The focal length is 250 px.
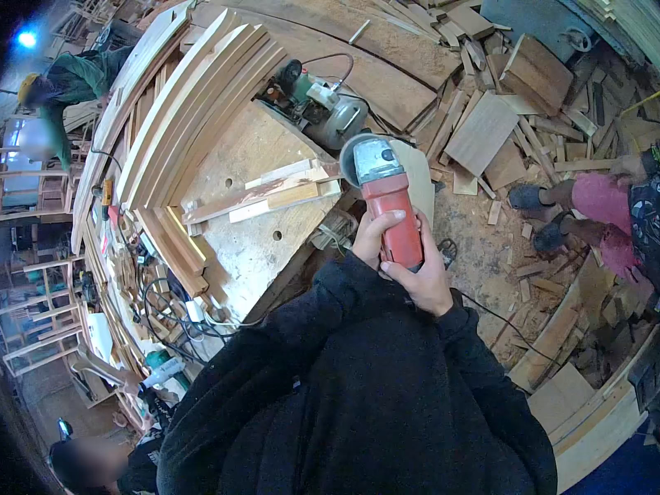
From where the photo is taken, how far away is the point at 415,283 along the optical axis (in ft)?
1.097

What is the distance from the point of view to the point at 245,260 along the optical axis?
1.911 ft

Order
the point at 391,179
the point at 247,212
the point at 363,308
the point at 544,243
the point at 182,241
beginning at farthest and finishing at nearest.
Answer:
the point at 544,243 > the point at 182,241 > the point at 247,212 > the point at 363,308 > the point at 391,179

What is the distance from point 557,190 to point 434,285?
1.092 m

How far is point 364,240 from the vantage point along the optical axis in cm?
35.8

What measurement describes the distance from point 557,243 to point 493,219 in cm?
38.6

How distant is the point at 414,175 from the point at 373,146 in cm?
70.6

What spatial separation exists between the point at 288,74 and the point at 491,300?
4.218 ft

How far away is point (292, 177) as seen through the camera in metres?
0.467

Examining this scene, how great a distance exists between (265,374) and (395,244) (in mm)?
254

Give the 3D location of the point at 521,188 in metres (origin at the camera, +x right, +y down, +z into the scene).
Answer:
(0.882, -0.276, 0.907)

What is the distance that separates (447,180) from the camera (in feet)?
3.520

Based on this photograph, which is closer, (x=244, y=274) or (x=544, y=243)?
(x=244, y=274)

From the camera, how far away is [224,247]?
0.603 metres

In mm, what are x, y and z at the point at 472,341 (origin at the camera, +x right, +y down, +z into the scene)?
(217, 147, 327)

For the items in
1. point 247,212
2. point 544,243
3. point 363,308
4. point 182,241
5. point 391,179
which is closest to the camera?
point 391,179

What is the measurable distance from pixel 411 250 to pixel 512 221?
982 millimetres

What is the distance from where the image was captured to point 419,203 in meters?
1.018

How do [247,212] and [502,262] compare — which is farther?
[502,262]

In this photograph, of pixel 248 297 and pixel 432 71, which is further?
pixel 432 71

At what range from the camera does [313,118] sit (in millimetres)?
843

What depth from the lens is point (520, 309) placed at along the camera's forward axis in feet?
3.258

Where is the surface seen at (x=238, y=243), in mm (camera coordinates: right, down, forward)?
(-222, -9, 588)
